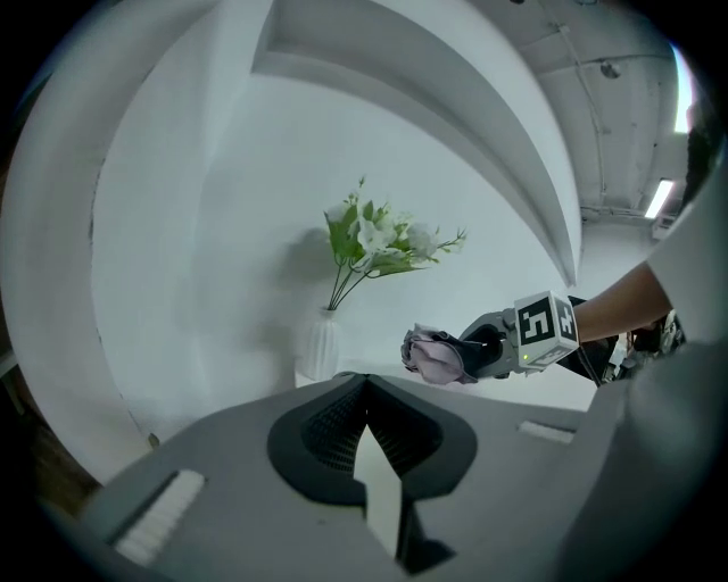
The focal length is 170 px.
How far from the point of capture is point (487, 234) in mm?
492

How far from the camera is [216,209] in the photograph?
0.682 ft

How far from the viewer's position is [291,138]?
8.87 inches

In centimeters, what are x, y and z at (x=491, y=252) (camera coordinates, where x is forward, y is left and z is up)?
(52.4, -45.8, 13.3)

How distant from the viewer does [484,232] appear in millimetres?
481

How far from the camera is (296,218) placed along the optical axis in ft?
0.868

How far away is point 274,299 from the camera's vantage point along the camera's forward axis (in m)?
0.278

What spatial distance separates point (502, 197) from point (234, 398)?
1010mm

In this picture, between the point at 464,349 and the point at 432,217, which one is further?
the point at 432,217

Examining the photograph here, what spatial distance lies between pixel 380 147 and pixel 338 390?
1.333 feet

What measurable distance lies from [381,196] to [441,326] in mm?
391

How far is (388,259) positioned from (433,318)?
339 millimetres

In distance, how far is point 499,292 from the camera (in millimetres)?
612

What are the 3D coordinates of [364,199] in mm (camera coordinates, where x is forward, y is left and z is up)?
(305, -1, 173)

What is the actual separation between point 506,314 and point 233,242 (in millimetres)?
450

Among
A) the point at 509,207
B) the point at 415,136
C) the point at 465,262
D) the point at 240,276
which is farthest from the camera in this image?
the point at 509,207

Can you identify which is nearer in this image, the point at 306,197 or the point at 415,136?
the point at 306,197

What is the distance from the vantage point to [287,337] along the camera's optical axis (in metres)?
0.299

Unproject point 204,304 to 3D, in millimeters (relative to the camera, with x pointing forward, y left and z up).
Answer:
(226, 267, -24)

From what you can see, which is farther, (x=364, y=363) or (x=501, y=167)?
(x=501, y=167)

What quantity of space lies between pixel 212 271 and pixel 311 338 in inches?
7.78

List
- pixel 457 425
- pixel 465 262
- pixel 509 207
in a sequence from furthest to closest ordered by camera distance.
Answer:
pixel 509 207
pixel 465 262
pixel 457 425

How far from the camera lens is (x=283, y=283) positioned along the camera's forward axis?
279mm
